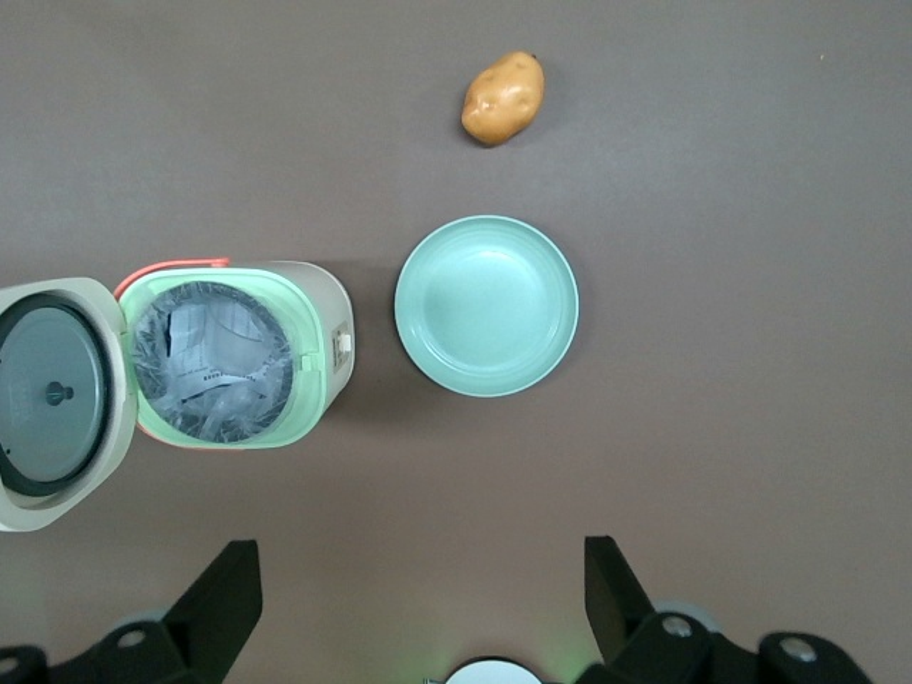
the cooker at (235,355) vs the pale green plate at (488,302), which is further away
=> The pale green plate.
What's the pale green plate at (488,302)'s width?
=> 0.202 m.
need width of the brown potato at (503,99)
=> 0.095 m.
